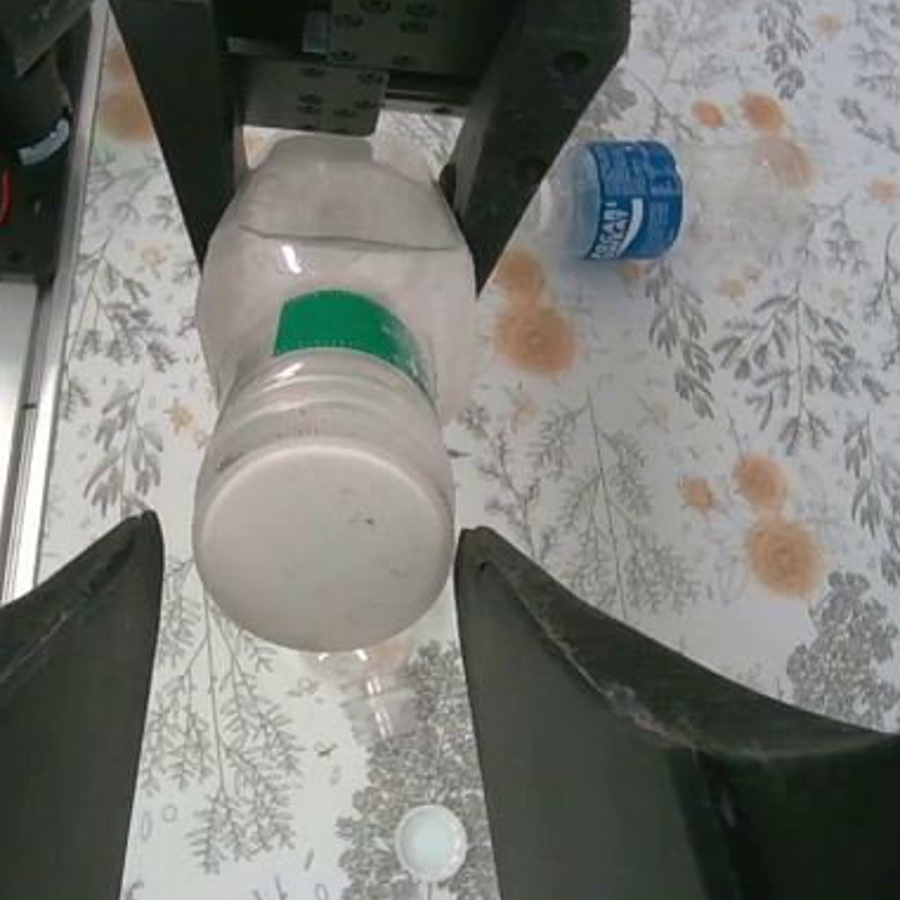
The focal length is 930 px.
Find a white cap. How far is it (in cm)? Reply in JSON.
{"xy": [433, 837], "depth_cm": 41.3}
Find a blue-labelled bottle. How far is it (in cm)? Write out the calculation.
Location: (627, 201)
Endpoints: (672, 144), (674, 243)
Span in the image = sqrt((674 - 672)^2 + (243 - 144)^2) = 99 px
Physical span ≈ 5.5 cm
Depth = focal length * physical span / span in the image = 930 * 5.5 / 99 = 51.7 cm
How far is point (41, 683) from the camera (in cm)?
8.5
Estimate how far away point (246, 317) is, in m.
0.190
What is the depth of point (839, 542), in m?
0.492
